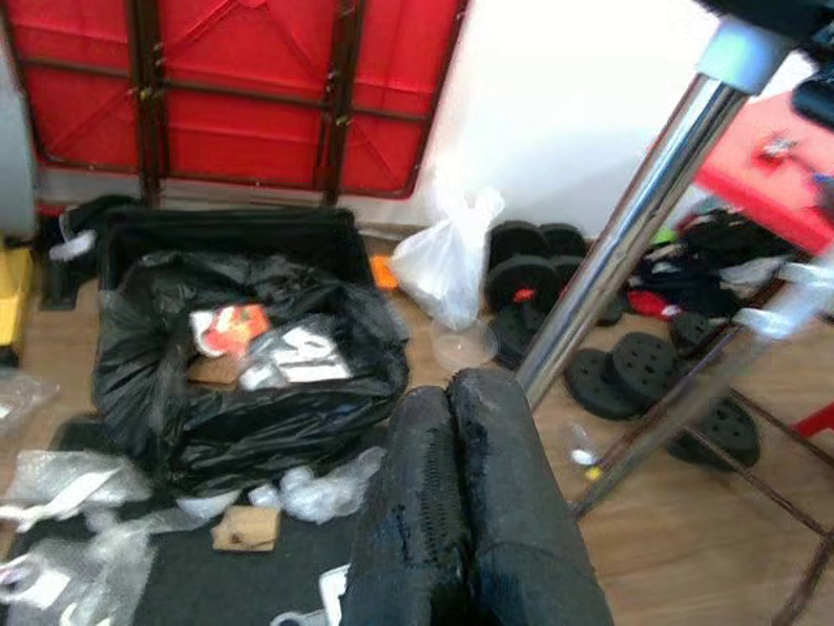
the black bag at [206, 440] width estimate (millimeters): 469
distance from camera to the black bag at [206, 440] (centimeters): 80
